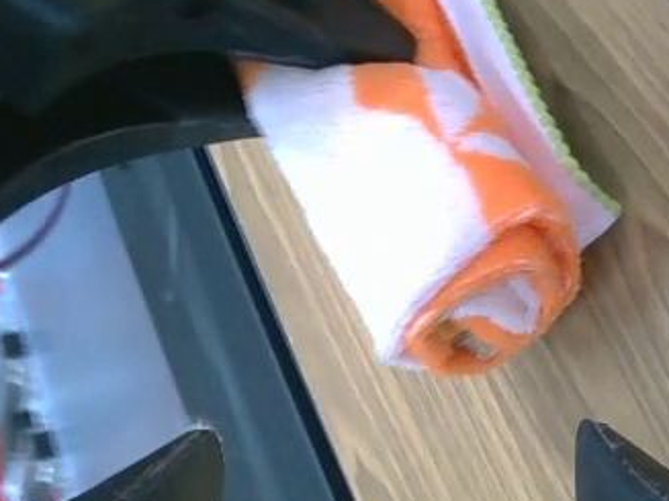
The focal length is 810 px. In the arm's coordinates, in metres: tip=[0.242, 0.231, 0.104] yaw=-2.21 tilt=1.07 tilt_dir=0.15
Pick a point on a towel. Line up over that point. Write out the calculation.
Towel: at (447, 199)
Spot straight below the gripper: (654, 376)
Offset right in the image ≈ -0.018 m
Offset up in the image ≈ 0.043 m
Image right, in the arm's axes = (cos(yaw), sin(yaw)) = (cos(-2.21), sin(-2.21)) = (-0.597, -0.803)
Image up, in the arm's axes = (-sin(yaw), cos(yaw)) = (0.803, -0.597)
Move = offset right × image right + offset up × image up = -0.018 × (-0.597, -0.803) + 0.043 × (0.803, -0.597) = (0.045, -0.011) m
Target = tip + move = (0.242, 0.231) + (0.045, -0.011) = (0.287, 0.220) m
Length of the move = √(0.045² + (-0.011)²) = 0.046 m
Already lined up (within 0.02 m)? 0.046 ≥ 0.02, so no
